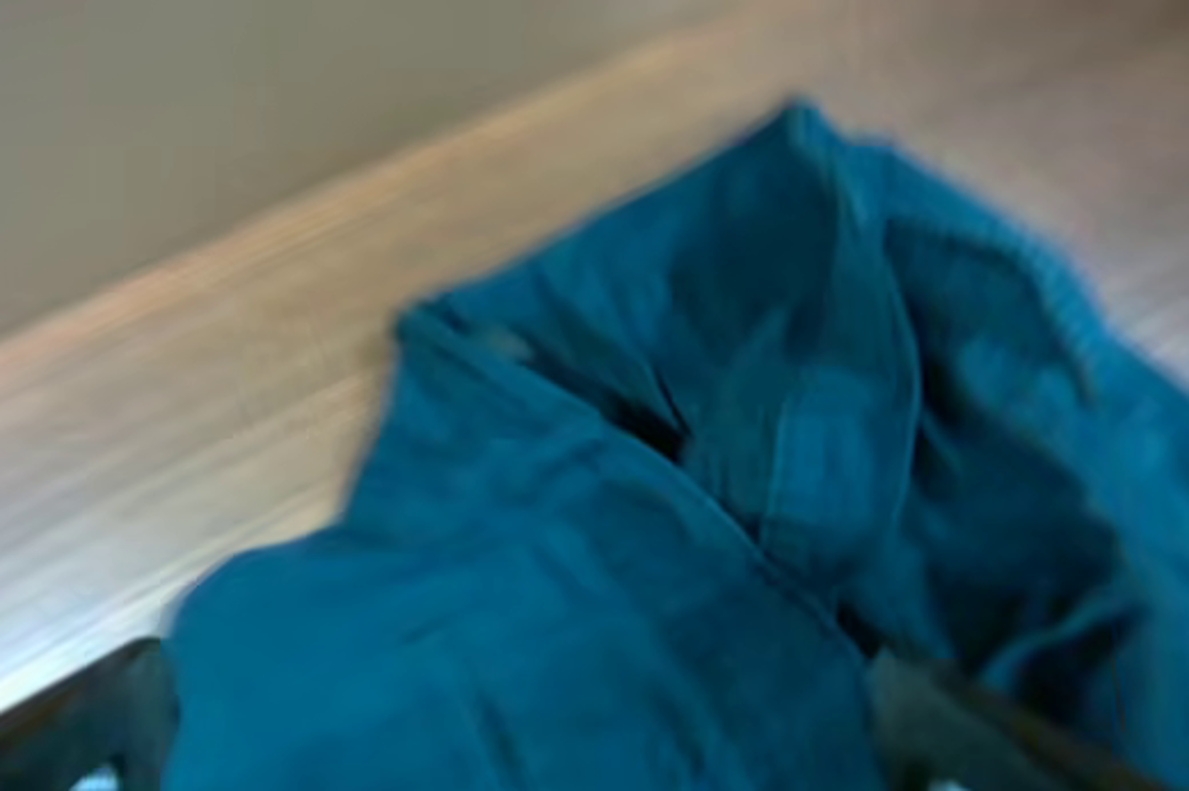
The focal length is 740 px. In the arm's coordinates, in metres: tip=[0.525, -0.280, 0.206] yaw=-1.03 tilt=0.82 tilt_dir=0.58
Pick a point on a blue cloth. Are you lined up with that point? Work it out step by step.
Blue cloth: at (620, 424)
Where the gripper would land if lowered straight down: (542, 685)
Gap right in the picture ≈ 0.032 m
Gap up in the picture ≈ 0.102 m
Picture right, in the arm's axes = (cos(yaw), sin(yaw)) = (cos(-1.03), sin(-1.03)) = (0.515, -0.857)
Picture up, in the arm's axes = (-sin(yaw), cos(yaw)) = (0.857, 0.515)
Move = gap right × picture right + gap up × picture up = 0.032 × (0.515, -0.857) + 0.102 × (0.857, 0.515) = (0.104, 0.025) m
Goal = tip + move = (0.525, -0.280) + (0.104, 0.025) = (0.629, -0.255) m
Length of the move = √(0.104² + 0.025²) = 0.107 m
Lined up (within 0.02 m)? 0.107 ≥ 0.02, so no
